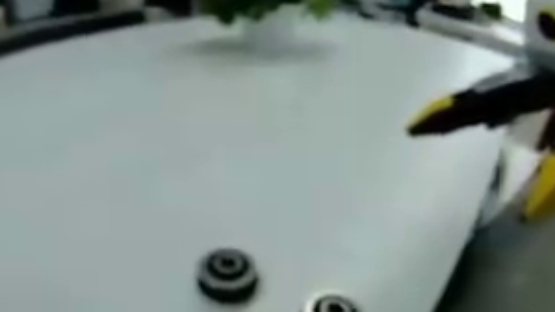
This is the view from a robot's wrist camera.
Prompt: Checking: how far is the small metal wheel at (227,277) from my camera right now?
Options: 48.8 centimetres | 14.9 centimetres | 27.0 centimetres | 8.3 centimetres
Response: 27.0 centimetres

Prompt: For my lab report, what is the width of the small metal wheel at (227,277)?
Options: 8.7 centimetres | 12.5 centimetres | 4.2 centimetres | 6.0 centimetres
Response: 4.2 centimetres

